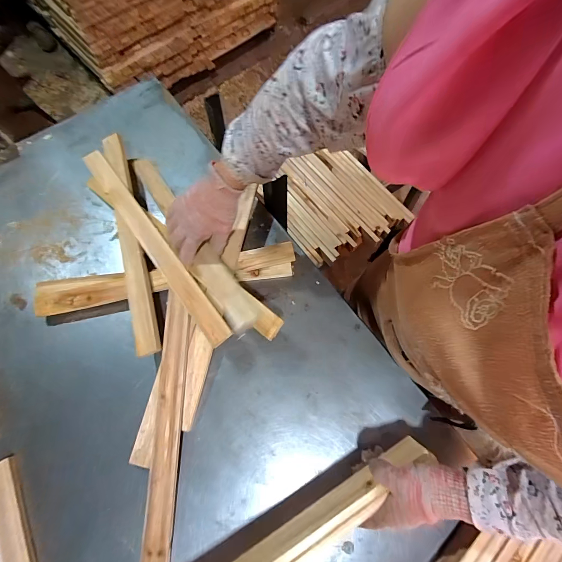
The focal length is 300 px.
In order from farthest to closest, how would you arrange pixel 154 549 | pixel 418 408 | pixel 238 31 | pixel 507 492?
pixel 238 31 → pixel 418 408 → pixel 154 549 → pixel 507 492

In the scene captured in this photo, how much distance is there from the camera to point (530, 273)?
16.2 centimetres

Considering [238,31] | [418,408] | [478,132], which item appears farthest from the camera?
[238,31]

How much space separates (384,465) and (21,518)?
56.4 centimetres

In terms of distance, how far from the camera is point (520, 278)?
168 mm

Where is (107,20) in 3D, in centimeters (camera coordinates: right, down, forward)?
(-78.0, -117.3, 136.4)

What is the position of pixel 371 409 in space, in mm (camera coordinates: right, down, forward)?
(163, 232, 546)

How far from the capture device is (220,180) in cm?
46.9

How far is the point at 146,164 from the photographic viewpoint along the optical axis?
0.736m

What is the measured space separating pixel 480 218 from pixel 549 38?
0.276 feet

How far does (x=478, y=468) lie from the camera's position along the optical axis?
376mm

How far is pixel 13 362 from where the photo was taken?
0.563 meters

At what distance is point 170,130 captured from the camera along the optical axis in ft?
2.627

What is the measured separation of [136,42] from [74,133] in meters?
1.127

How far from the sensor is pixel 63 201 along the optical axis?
69.2 cm

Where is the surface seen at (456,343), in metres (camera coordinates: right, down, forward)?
(0.131, 0.047, 0.226)

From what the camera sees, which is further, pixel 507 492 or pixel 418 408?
pixel 418 408

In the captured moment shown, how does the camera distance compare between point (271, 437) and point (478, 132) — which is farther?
point (271, 437)

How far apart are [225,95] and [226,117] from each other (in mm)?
223

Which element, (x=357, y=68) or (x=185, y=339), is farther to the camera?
(x=185, y=339)

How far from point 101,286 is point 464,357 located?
0.615 m

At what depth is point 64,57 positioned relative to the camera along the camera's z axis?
6.791 ft

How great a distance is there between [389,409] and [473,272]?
42.4 centimetres
